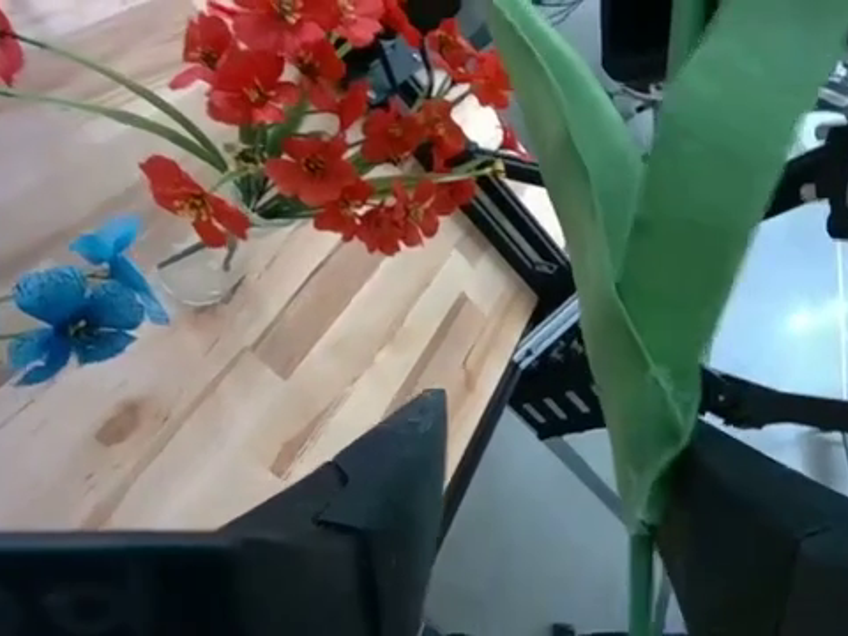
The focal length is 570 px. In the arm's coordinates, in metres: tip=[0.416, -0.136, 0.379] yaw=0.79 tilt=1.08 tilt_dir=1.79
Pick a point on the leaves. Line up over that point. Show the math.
Leaves: pixel (645, 513)
Spot straight below the gripper: (80, 559)
Gap right in the picture ≈ 0.005 m
Gap up in the picture ≈ -0.018 m (as if seen from straight overhead; perspective puts the point's pixel above the landing spot)
Picture right, in the arm's axes = (cos(yaw), sin(yaw)) = (cos(0.79), sin(0.79)) = (0.704, 0.710)
Picture up, in the arm's axes = (-sin(yaw), cos(yaw)) = (-0.710, 0.704)
Move = gap right × picture right + gap up × picture up = 0.005 × (0.704, 0.710) + (-0.018) × (-0.710, 0.704) = (0.016, -0.009) m
New position = tip + move = (0.416, -0.136) + (0.016, -0.009) = (0.432, -0.145) m
Distance to move = √(0.016² + (-0.009)²) = 0.018 m
Lined up to begin with (within 0.02 m)? 0.018 < 0.02, so yes
